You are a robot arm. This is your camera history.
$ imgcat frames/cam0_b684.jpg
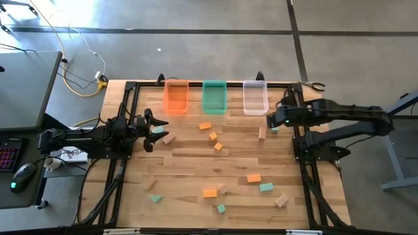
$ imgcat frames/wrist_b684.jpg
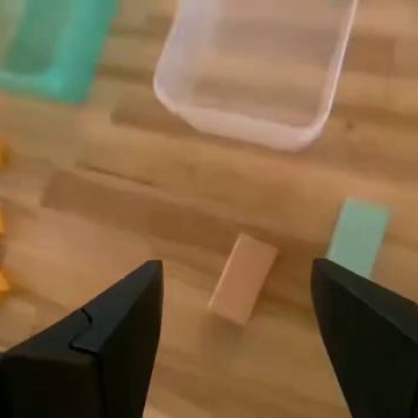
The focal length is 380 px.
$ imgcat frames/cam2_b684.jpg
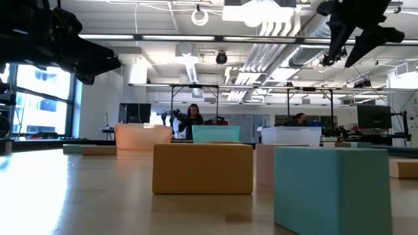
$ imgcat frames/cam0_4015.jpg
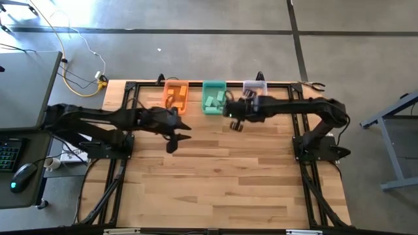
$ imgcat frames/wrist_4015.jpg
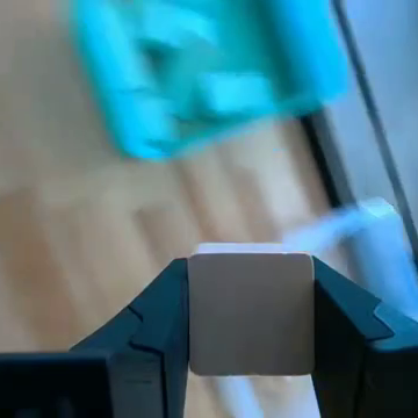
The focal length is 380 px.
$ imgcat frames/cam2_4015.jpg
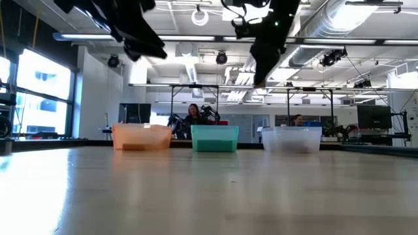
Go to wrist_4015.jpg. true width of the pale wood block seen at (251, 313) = 3 centimetres
